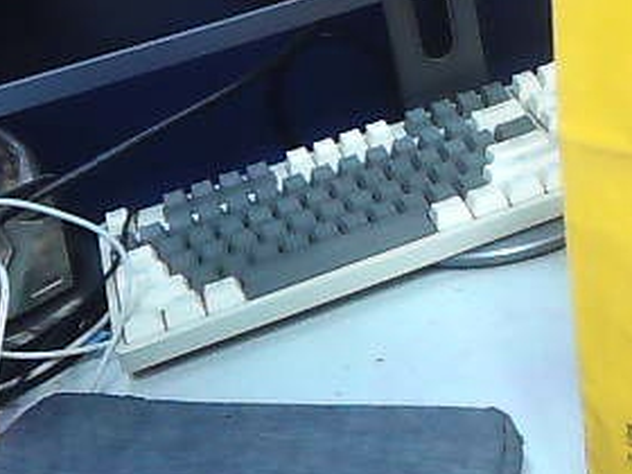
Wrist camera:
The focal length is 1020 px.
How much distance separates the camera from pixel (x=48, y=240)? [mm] ~651 mm
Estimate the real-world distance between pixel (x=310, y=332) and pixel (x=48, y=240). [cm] ~17.5 cm
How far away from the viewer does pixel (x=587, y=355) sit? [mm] ~334 mm
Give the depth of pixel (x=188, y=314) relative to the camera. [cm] ~60.1 cm
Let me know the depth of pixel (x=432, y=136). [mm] ~674 mm
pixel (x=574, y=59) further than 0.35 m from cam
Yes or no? No
